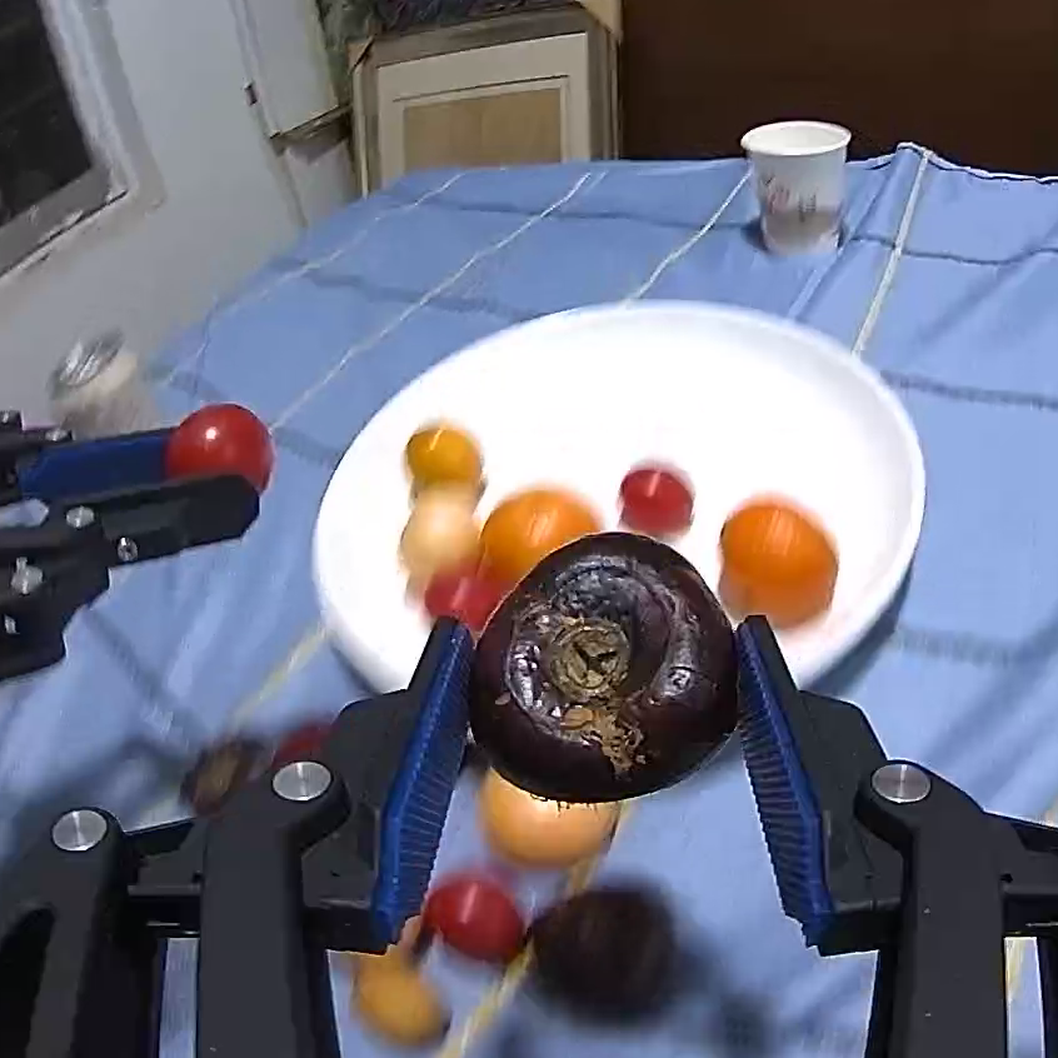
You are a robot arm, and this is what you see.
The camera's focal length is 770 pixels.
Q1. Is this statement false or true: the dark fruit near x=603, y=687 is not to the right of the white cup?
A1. true

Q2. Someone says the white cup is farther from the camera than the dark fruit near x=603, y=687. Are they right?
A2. yes

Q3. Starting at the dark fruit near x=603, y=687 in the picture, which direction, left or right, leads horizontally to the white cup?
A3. right

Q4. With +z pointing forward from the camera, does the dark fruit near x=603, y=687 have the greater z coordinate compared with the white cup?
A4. no

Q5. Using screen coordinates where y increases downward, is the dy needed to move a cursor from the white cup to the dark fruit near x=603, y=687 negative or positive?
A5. positive

